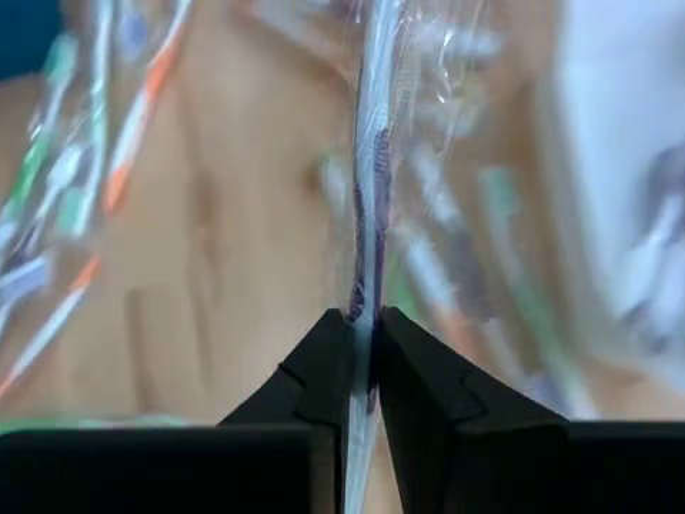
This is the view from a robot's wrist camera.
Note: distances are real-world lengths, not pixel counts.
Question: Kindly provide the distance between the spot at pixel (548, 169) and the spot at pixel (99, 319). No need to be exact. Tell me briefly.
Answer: roughly 27 centimetres

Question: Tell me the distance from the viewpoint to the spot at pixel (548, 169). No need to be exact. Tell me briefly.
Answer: That's 26 centimetres.

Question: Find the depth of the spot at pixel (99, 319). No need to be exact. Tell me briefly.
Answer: That's 27 centimetres.

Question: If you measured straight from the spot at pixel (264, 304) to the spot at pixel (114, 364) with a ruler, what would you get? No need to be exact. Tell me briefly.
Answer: Approximately 10 centimetres.

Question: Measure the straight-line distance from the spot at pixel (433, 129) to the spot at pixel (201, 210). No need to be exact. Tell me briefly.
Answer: ~15 centimetres

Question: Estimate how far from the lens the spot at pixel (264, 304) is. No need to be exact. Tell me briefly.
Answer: Around 27 centimetres.

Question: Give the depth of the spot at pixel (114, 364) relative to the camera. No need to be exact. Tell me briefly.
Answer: Maybe 27 centimetres.

